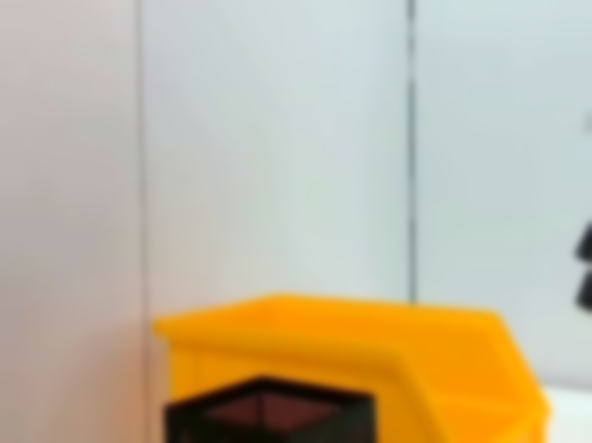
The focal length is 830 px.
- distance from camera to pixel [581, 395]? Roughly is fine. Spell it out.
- eighty-one centimetres
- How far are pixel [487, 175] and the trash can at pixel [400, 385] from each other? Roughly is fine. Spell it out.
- forty-seven centimetres
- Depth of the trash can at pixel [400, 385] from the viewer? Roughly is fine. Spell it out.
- forty-five centimetres
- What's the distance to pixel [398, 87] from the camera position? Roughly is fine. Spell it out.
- eighty-nine centimetres
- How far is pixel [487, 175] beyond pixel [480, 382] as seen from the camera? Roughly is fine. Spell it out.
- thirty-two centimetres
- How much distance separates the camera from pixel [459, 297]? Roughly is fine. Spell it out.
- ninety centimetres
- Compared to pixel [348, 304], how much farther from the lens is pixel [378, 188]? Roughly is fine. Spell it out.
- twenty-six centimetres
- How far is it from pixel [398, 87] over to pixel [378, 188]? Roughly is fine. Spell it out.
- eleven centimetres
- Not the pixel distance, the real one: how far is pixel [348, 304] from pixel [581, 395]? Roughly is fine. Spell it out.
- thirty-three centimetres
